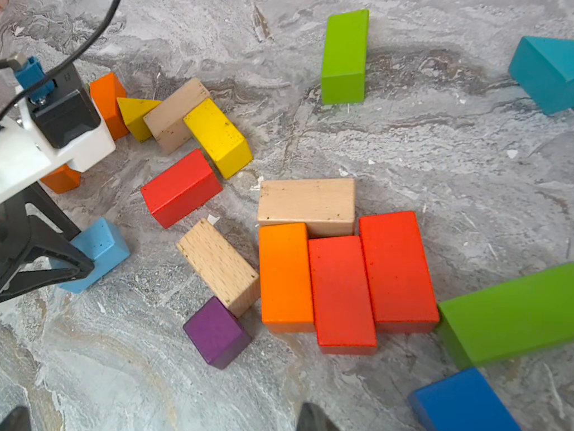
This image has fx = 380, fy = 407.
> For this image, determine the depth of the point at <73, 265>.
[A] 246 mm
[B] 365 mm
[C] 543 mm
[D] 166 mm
[A] 246 mm
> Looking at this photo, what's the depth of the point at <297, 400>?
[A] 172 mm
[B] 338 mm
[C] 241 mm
[C] 241 mm
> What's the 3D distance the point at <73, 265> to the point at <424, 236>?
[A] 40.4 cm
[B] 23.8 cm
[B] 23.8 cm
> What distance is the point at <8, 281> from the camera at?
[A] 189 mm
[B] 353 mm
[A] 189 mm
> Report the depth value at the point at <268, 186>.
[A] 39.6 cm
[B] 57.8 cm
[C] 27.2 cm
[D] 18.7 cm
[C] 27.2 cm
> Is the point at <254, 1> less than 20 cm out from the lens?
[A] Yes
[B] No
[B] No
